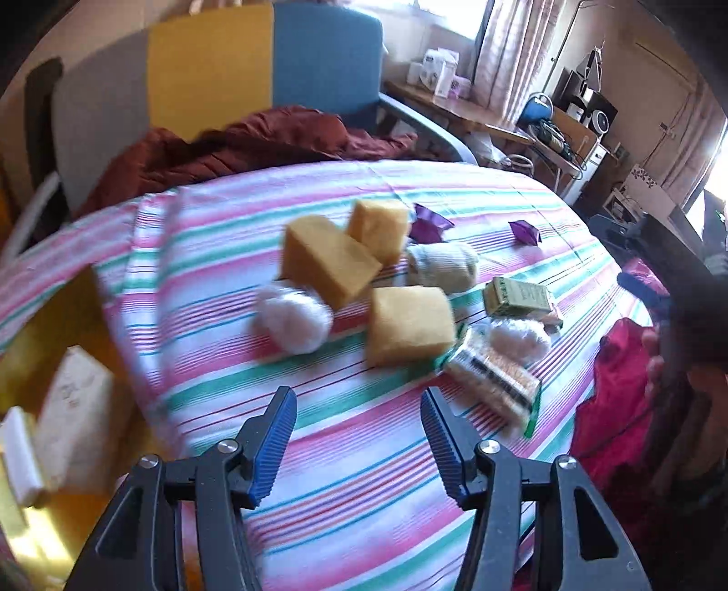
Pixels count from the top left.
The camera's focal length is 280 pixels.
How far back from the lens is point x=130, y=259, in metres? 0.231m
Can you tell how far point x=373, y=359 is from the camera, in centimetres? 21.8cm
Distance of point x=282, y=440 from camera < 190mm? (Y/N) Y
